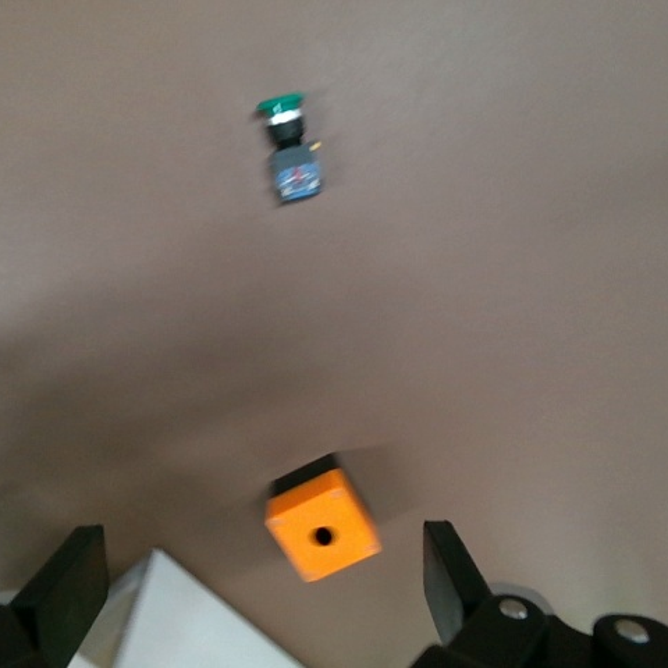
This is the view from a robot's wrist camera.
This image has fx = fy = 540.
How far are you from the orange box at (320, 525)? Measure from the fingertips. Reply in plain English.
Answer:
Distance is 0.337 meters.
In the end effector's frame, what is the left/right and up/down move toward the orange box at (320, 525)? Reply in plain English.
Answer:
Shift 0.031 meters right and 0.145 meters down.
